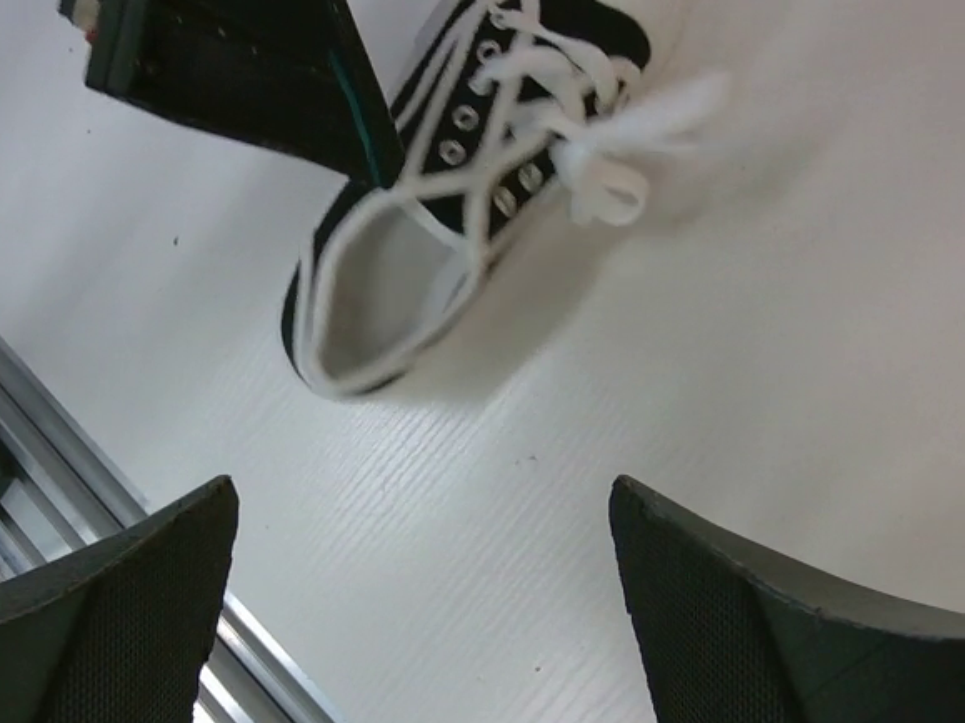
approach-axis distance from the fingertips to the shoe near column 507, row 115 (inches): 6.7
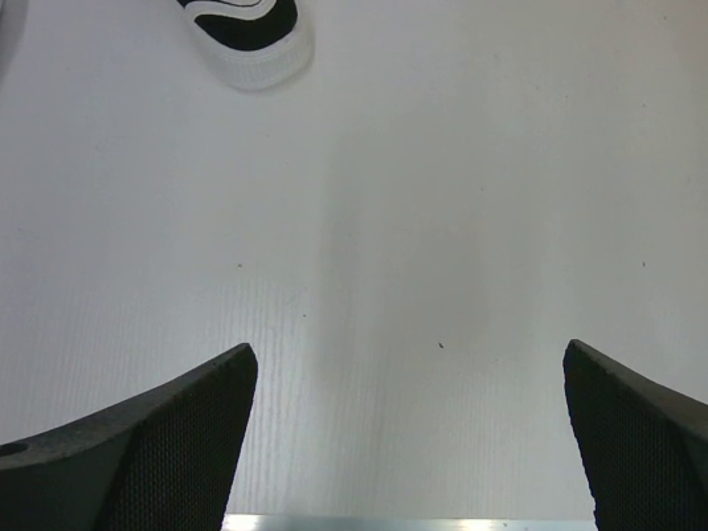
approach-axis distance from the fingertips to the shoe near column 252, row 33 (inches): 10.3
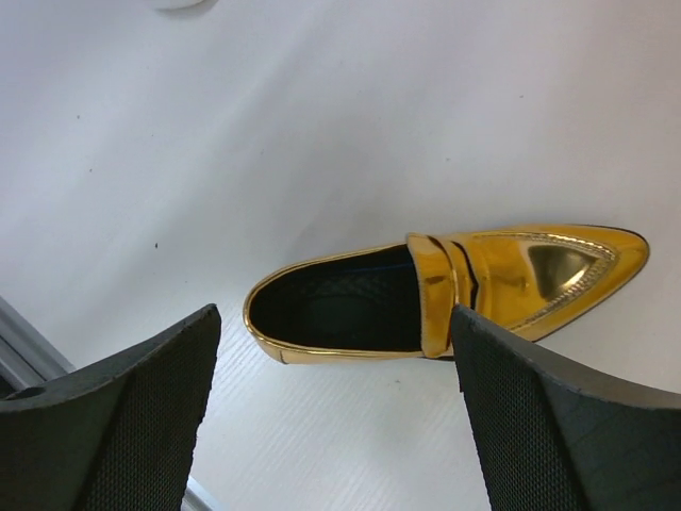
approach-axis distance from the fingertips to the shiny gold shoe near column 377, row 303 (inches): 3.0
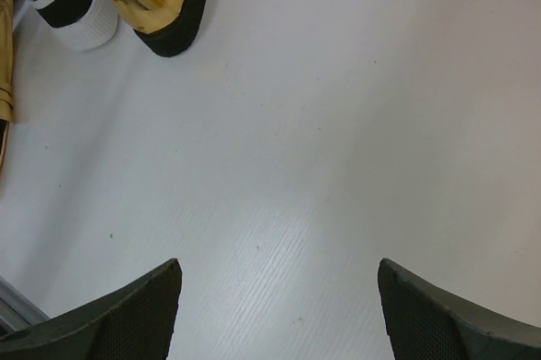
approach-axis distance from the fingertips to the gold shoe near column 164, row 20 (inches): 13.0
